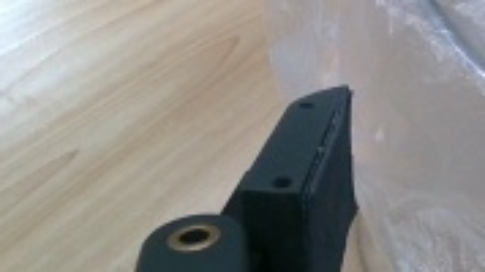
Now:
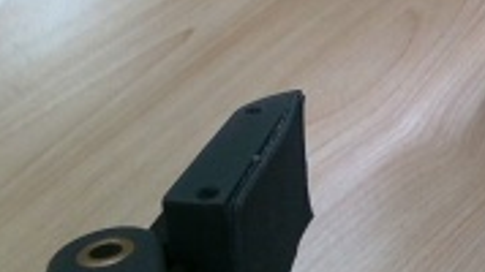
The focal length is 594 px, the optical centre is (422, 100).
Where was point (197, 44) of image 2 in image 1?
[80, 166]
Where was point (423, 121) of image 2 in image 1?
hidden
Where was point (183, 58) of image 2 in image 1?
[65, 181]
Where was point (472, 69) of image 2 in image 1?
hidden
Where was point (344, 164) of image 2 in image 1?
out of view
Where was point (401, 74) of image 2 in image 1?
hidden
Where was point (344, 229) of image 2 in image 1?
out of view
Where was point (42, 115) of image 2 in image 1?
out of view
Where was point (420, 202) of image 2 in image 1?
out of view
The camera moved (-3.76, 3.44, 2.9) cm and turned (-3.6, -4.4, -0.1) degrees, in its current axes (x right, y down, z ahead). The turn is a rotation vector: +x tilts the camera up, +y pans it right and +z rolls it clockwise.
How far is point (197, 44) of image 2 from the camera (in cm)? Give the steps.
Match in image 1: (80, 166)
Lens distortion: small
Without the rotation = (80, 166) rotated by (3.6, 4.4, 0.1) degrees = (140, 126)
Disparity in y = 126 − 44 = 82 px
Pixels from centre = 126 − 100 = 26 px
Depth = (focal length × move down − pixels from centre × move ahead) ÷ disparity = (594 × 3.44 − 26 × 2.9) ÷ 82 = (2043.36 − 75.4) ÷ 82 = 1967.96 ÷ 82 = 24.0 cm
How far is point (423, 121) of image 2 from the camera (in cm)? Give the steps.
Match in image 1: hidden, so can't triangulate
Depth ≈ 23.2 cm
